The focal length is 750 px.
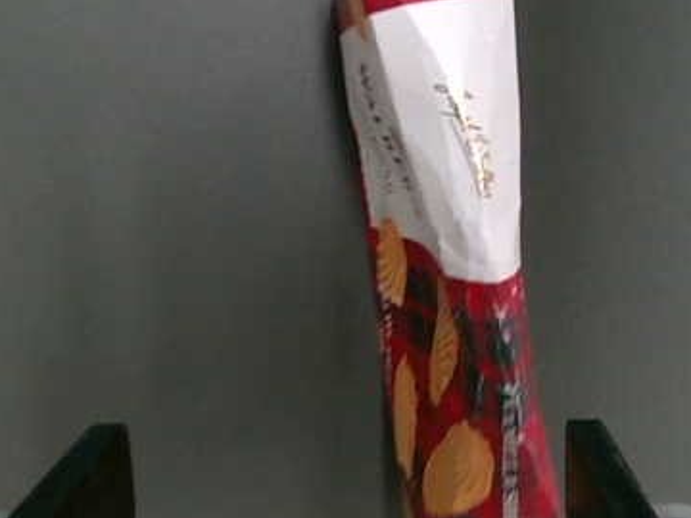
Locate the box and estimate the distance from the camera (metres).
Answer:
(448, 353), 0.227 metres

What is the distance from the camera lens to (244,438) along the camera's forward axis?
317 millimetres

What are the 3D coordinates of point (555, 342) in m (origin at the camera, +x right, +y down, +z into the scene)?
(0.089, 0.035, 0.312)

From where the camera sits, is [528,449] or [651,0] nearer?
[528,449]

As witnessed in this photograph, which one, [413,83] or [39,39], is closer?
[413,83]

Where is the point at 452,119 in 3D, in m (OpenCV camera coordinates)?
(0.027, -0.036, 0.187)

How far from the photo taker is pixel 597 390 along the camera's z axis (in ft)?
1.041

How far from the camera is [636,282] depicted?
1.010 feet

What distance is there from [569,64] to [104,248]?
198 mm

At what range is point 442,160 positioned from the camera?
0.190 metres

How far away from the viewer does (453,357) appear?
0.221 m

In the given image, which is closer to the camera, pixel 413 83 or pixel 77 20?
pixel 413 83

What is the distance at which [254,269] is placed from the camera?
0.302 meters

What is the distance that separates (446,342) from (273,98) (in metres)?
0.122

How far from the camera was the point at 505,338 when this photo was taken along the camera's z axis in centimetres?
19.4

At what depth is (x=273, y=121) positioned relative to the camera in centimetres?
29.0

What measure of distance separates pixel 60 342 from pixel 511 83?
0.208 meters

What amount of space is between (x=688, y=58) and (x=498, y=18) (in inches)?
5.65
